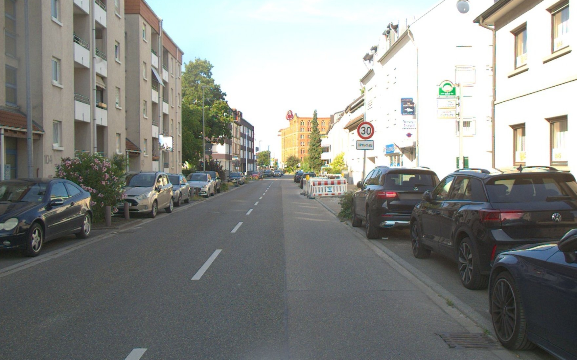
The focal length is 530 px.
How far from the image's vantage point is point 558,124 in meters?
16.3

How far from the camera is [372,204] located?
38.8 ft

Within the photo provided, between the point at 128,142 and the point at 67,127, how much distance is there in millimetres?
12277

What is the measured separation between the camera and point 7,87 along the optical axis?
21867 mm

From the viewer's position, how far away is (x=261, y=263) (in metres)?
8.79

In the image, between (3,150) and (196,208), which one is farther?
(196,208)

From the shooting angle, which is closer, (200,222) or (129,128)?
(200,222)

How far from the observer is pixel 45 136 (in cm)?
2296

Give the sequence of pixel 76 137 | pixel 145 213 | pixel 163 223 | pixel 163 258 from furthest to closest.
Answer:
pixel 76 137, pixel 145 213, pixel 163 223, pixel 163 258

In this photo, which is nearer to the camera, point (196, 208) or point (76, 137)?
point (196, 208)

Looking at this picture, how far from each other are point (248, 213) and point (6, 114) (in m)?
10.5

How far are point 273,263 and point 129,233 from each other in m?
6.27

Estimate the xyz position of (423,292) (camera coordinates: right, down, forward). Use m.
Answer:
(1.72, 1.37, 6.80)

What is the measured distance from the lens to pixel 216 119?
249 feet

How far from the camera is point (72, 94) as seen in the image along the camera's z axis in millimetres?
26001

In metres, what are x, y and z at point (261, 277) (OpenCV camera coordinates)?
(-0.39, 1.35, 7.71)

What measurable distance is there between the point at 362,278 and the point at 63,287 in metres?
4.20

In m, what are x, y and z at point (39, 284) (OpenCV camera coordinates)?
(-3.55, 1.41, 7.58)

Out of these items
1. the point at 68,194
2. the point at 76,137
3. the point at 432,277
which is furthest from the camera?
the point at 76,137

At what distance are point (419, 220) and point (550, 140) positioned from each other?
28.9ft

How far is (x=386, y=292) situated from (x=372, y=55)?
1610 inches

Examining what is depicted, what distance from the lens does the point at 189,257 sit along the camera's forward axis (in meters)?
9.58

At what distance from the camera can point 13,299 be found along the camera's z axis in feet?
22.0
